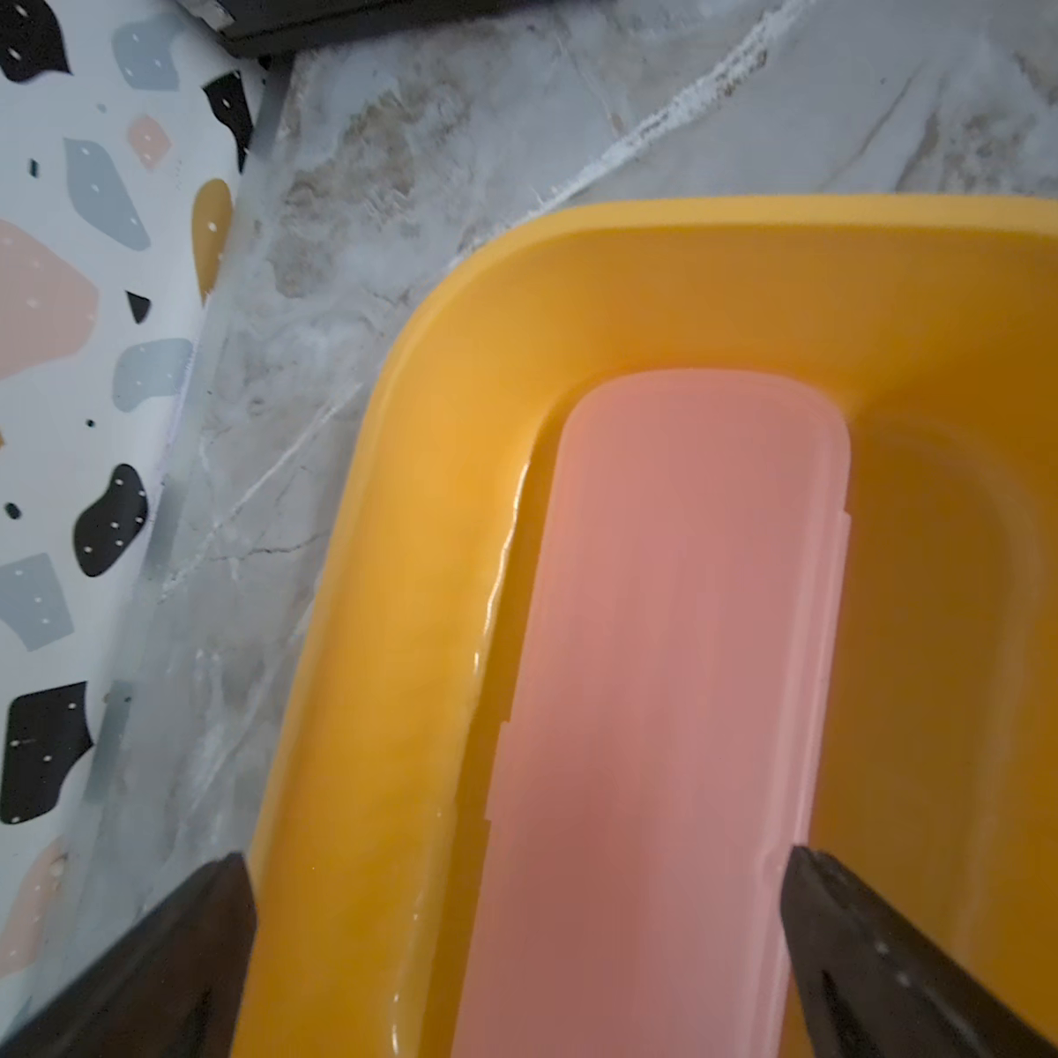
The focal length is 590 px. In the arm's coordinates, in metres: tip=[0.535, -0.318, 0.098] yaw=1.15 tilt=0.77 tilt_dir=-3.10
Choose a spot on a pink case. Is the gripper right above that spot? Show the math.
Pink case: pixel (659, 740)
Going straight down, the gripper lands at: (612, 811)
Error right in the image: about 0.013 m
Error up in the image: about 0.017 m
Image right, in the arm's axes = (cos(yaw), sin(yaw)) = (cos(1.15), sin(1.15)) = (0.408, 0.913)
Image up, in the arm's axes = (-sin(yaw), cos(yaw)) = (-0.913, 0.408)
Move = error right * image right + error up * image up = 0.013 * (0.408, 0.913) + 0.017 * (-0.913, 0.408) = (-0.010, 0.019) m
Goal = tip + move = (0.535, -0.318) + (-0.010, 0.019) = (0.525, -0.299) m
Distance to move = sqrt((-0.010)^2 + 0.019^2) = 0.021 m
Lined up (within 0.02 m)? 0.021 >= 0.02, so no
